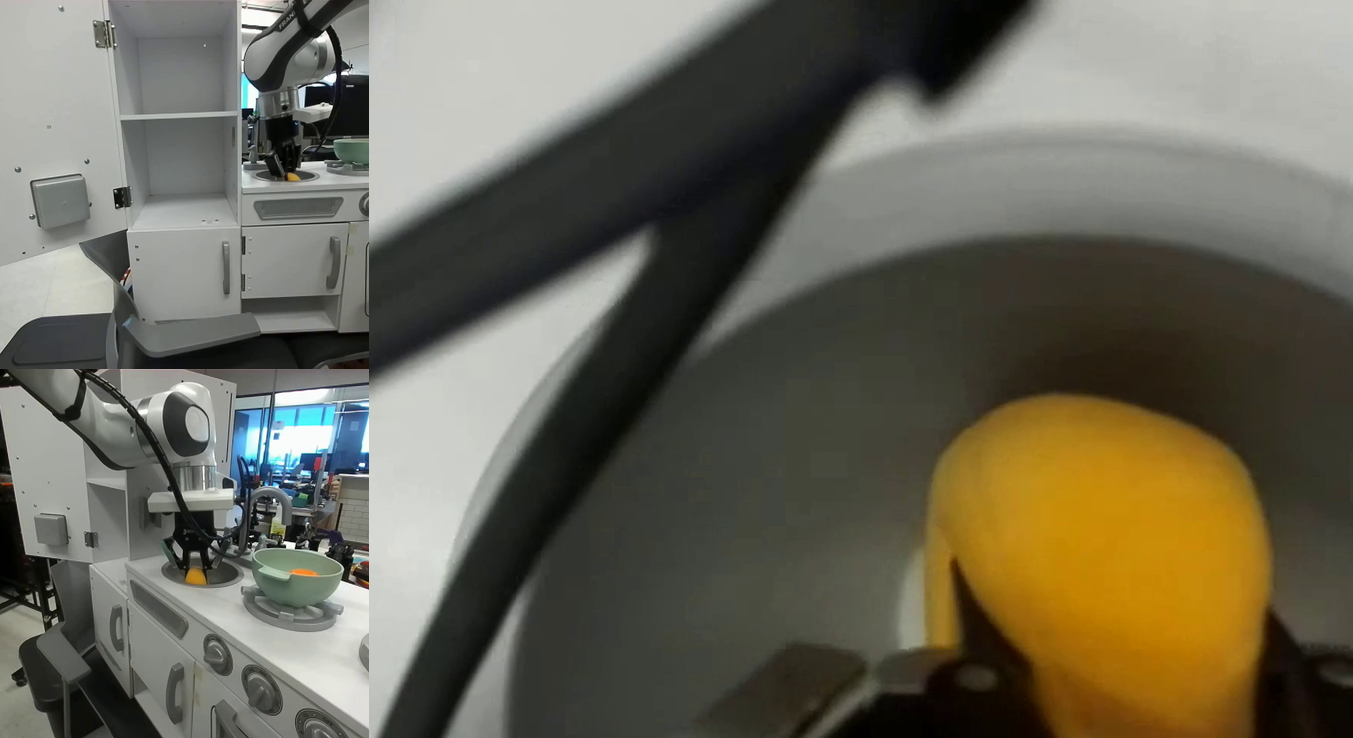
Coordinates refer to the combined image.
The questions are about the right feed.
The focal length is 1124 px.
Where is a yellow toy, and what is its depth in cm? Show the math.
Pixel: (1108, 515)
Opposite edges: (926, 608), (1260, 653)
Apparent size = sqrt((1260 - 926)^2 + (653 - 608)^2) = 337 px
Physical size: about 4.1 cm
Depth = focal length * physical size / apparent size = 1124 * 4.1 / 337 = 13.7 cm
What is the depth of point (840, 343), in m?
0.139
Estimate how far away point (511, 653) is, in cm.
14.7
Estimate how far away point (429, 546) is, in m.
0.148
